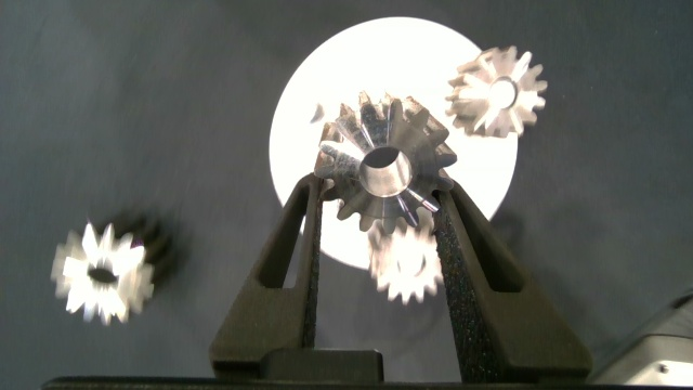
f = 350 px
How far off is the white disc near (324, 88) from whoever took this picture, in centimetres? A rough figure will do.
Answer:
The white disc near (324, 88) sits about 19 centimetres away.
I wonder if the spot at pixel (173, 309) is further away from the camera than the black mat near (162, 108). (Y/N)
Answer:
Y
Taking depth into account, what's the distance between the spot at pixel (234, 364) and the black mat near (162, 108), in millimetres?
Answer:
approx 170 millimetres
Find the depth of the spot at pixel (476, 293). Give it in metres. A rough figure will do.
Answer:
Roughly 0.08 metres.
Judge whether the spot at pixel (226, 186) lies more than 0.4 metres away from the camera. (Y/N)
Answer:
N
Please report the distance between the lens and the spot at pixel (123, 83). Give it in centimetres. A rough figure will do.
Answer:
Depth: 19 centimetres.
